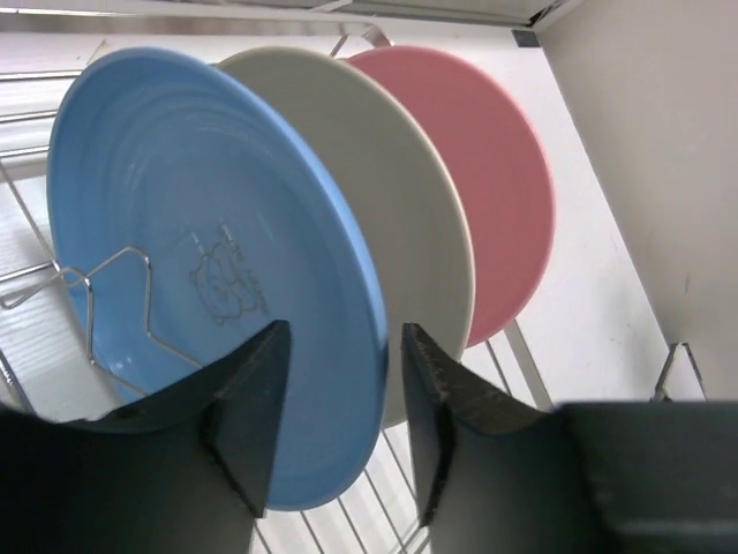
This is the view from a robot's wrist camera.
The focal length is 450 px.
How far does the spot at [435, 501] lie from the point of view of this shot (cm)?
It's about 8.7 cm away.
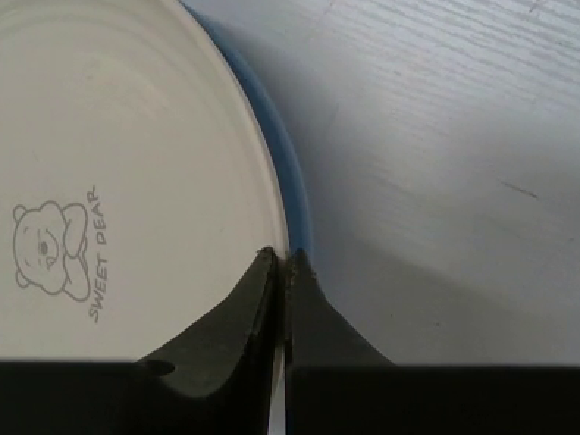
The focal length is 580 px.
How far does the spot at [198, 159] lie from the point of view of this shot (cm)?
It's about 17.5 cm away.
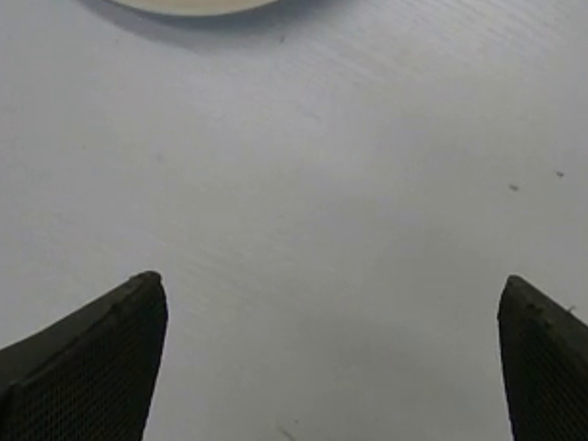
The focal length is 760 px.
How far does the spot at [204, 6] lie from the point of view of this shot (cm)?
It's about 32.5 cm away.
